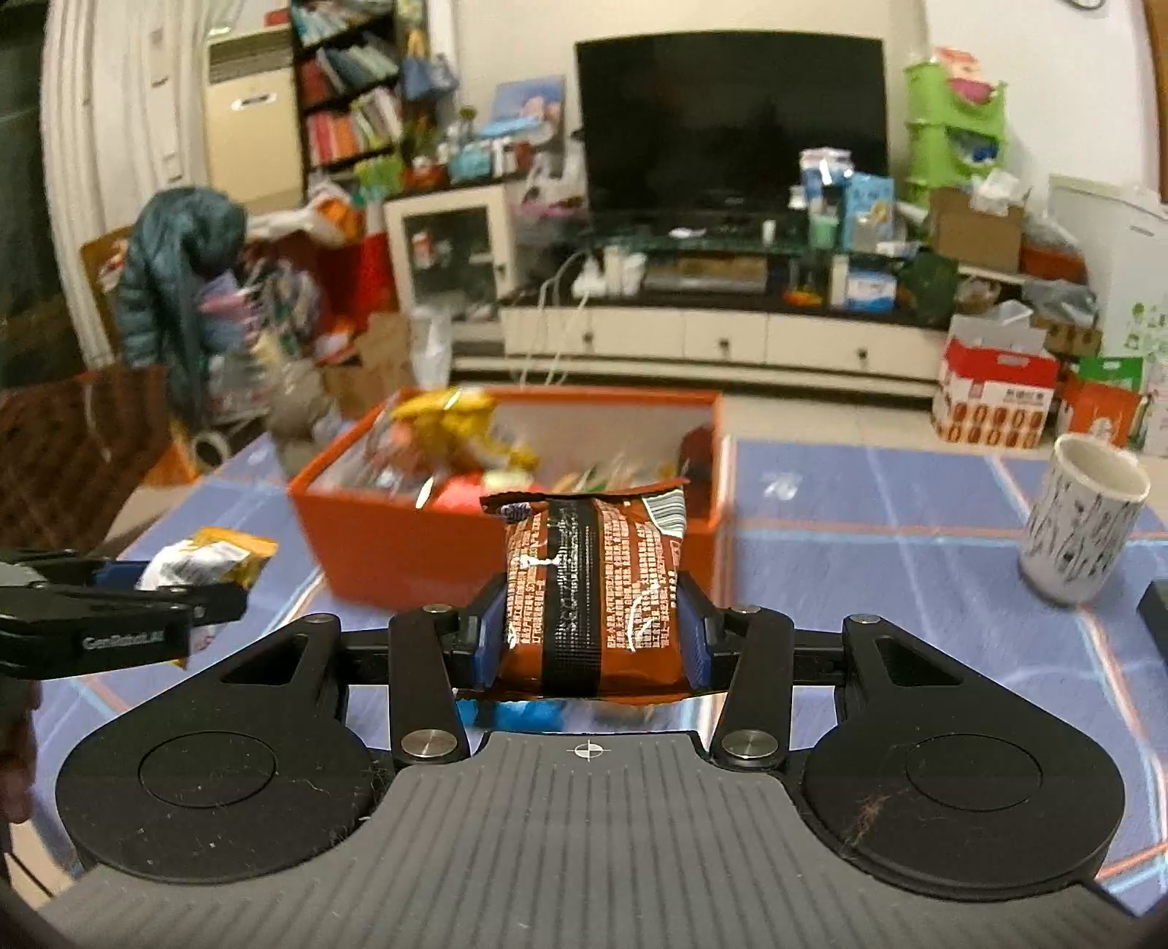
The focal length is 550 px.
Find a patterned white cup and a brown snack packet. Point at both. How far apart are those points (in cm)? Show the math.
Patterned white cup: at (1060, 535), depth ≈ 28.1 cm
Brown snack packet: at (593, 565), depth ≈ 12.6 cm
Difference in the image plane ≈ 33.3 cm
Depth difference = 28.1 − 12.6 = 15.5 cm
Total distance = √(difference in the image plane² + depth difference²) = √(33.3² + 15.5²) = 36.7 cm
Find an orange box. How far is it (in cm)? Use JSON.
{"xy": [391, 555], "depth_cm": 33.0}
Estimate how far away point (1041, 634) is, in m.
0.279
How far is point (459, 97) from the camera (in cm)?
185.8
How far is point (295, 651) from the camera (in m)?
0.079
